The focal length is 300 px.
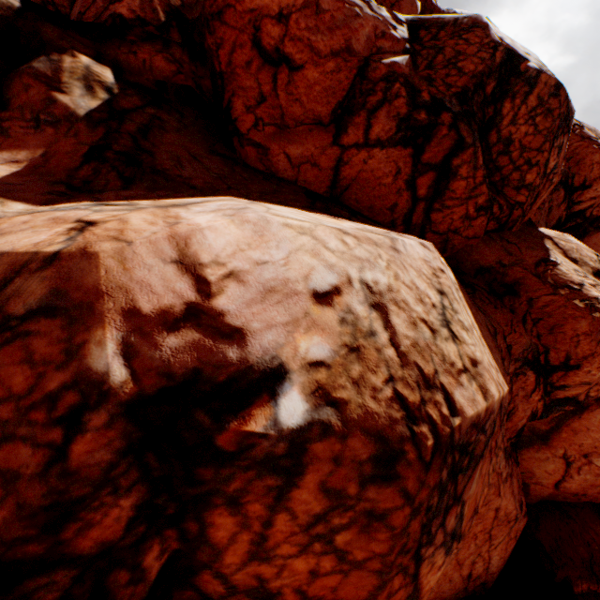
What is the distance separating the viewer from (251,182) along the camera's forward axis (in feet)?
30.2

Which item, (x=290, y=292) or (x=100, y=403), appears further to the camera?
(x=290, y=292)

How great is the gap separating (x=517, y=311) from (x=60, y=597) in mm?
14962

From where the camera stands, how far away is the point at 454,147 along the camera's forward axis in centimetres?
1048

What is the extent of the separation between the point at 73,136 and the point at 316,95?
7.43 m

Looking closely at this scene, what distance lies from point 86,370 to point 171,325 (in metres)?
0.87

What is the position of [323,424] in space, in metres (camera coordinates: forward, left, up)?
(3.30, -0.26, -1.37)

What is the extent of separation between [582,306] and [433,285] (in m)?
10.3

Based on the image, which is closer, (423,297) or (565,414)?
(423,297)

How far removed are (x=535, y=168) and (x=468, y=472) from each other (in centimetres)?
1332

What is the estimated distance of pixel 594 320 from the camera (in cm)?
1145

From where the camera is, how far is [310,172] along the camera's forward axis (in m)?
10.6

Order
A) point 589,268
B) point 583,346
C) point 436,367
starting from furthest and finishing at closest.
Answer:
1. point 589,268
2. point 583,346
3. point 436,367

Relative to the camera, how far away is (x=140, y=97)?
390 inches

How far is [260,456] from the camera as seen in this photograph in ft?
10.4

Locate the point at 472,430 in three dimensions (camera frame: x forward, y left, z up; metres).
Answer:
(4.63, -2.67, -2.02)

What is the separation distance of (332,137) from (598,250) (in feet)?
87.9

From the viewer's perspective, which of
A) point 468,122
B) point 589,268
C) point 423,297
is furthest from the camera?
point 589,268

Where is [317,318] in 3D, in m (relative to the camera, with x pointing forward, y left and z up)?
(4.13, -0.24, -0.25)

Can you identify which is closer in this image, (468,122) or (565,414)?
(468,122)

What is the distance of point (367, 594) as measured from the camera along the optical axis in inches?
153

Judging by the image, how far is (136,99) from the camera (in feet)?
31.9

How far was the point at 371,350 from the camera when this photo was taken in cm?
413
